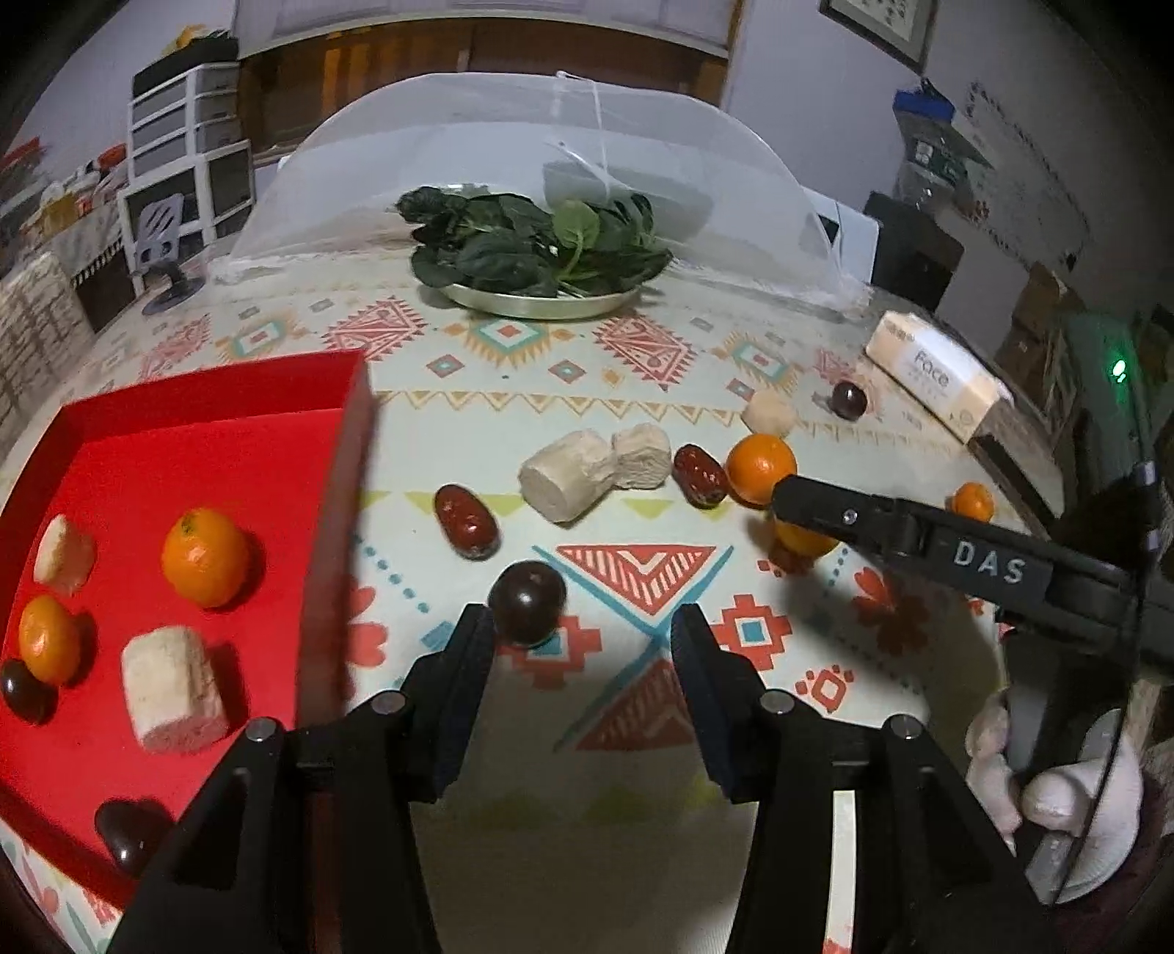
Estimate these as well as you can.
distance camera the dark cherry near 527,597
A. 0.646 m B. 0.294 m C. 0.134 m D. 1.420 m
C
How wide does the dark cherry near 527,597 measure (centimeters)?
2.3 cm
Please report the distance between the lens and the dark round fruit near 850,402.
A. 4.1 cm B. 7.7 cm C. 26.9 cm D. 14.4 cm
C
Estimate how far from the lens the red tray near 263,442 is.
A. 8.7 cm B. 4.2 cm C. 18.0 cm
C
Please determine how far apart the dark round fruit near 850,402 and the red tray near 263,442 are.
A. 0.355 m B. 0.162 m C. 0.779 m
A
